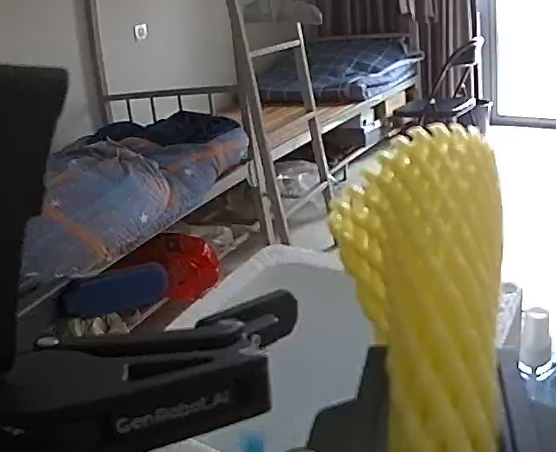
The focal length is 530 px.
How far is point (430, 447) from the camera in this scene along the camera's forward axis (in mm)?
81

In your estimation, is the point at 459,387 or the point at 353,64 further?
the point at 353,64

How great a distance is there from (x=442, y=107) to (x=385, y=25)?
0.91 meters

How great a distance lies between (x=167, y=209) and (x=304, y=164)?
3.315 feet

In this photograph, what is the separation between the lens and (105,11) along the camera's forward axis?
2173 millimetres

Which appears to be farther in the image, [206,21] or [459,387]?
[206,21]

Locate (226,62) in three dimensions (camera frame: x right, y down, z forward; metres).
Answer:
(-0.330, -0.915, 2.918)

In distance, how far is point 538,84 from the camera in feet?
9.73

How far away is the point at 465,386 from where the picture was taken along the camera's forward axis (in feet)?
0.28

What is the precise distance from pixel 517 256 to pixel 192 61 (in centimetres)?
190.7

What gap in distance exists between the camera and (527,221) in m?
1.99

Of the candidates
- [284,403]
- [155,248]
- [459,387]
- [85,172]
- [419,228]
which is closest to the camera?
[459,387]

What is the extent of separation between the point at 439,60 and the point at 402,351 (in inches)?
128.20

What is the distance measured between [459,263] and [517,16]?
11.050 ft

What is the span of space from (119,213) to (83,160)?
0.625 ft

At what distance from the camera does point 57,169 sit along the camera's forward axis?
49.12 inches

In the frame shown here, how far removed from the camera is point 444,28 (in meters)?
2.94

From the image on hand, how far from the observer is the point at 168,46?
8.339 ft

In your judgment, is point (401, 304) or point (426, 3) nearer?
point (401, 304)

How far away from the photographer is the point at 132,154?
4.407ft

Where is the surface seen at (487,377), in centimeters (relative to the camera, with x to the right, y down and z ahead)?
(3.8, 2.8, 8.9)

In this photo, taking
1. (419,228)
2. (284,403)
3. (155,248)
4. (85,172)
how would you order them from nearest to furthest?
(419,228) → (284,403) → (85,172) → (155,248)

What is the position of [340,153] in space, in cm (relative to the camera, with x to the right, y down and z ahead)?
(32.7, -37.9, 276.2)
